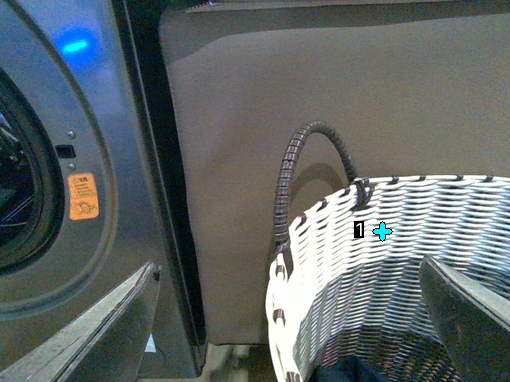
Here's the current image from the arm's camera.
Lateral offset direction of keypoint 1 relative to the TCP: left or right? right
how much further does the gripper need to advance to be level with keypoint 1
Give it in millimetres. 234
